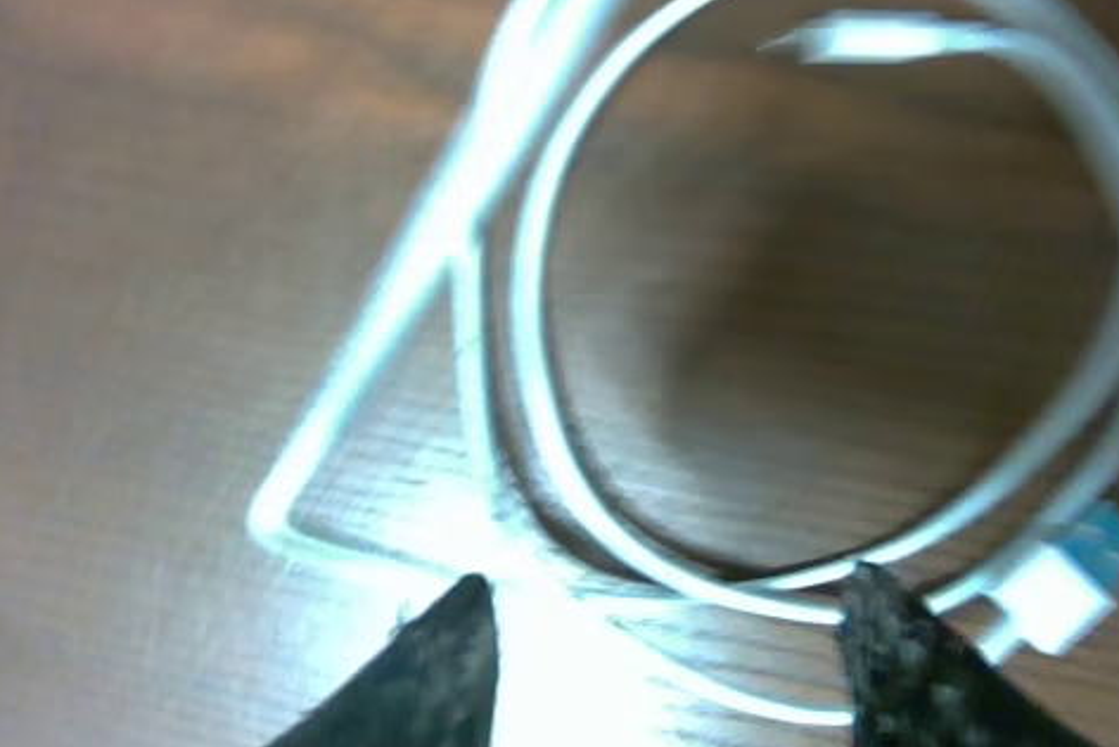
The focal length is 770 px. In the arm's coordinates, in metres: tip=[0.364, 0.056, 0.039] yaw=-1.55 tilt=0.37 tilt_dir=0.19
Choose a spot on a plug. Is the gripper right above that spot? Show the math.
Plug: pixel (1070, 579)
Spot straight below the gripper: (671, 545)
Gap right in the image ≈ 0.073 m
Gap up in the image ≈ -0.005 m
Image right, in the arm's axes = (cos(yaw), sin(yaw)) = (cos(-1.55), sin(-1.55)) = (0.021, -1.000)
Image up, in the arm's axes = (-sin(yaw), cos(yaw)) = (1.000, 0.021)
Move = gap right · image right + gap up · image up = 0.073 · (0.021, -1.000) + (-0.005) · (1.000, 0.021) = (-0.003, -0.073) m
Goal = tip + move = (0.364, 0.056) + (-0.003, -0.073) = (0.361, -0.017) m
Length of the move = √((-0.003)² + (-0.073)²) = 0.073 m
Lined up (within 0.02 m)? 0.073 ≥ 0.02, so no
